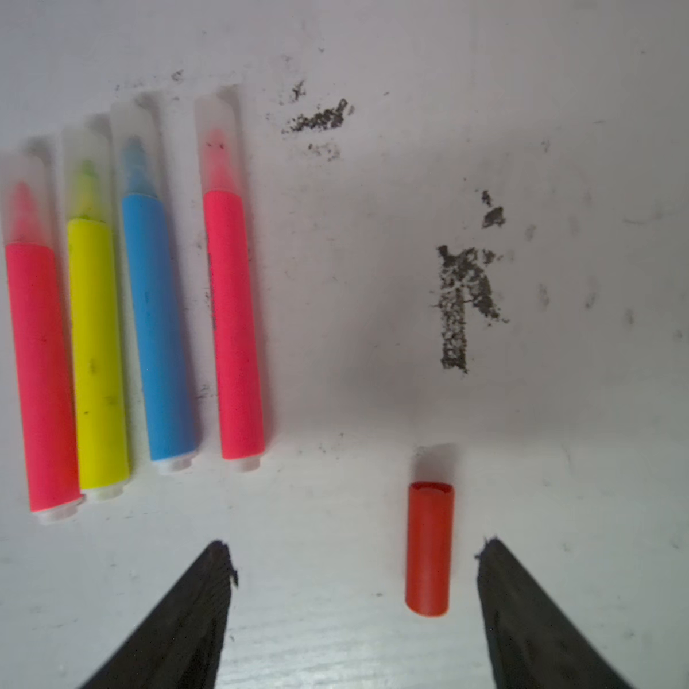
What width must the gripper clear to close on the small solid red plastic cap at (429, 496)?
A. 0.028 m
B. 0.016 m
B

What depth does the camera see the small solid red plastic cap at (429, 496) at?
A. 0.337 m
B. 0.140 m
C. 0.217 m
B

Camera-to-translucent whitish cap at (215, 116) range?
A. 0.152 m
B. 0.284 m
A

